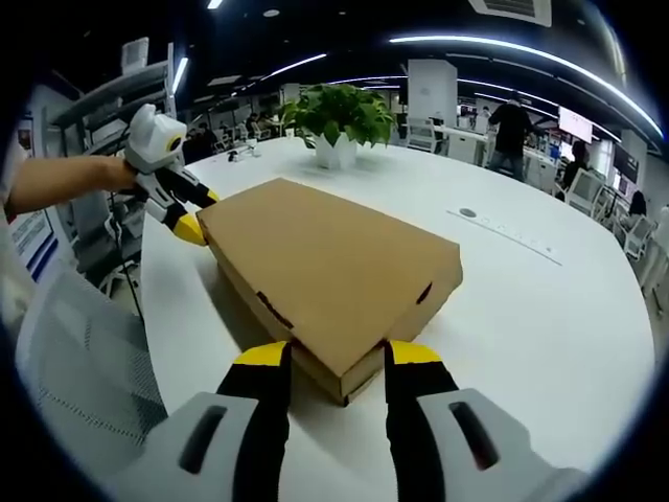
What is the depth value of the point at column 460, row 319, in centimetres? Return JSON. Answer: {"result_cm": 21.3}
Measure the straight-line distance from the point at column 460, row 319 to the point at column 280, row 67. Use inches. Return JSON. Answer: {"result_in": 263.0}
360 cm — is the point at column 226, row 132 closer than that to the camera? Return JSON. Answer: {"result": false}
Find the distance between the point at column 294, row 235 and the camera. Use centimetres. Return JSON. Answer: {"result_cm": 19.3}
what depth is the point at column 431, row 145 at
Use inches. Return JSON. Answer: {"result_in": 109.7}
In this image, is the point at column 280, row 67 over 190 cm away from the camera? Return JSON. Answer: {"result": true}
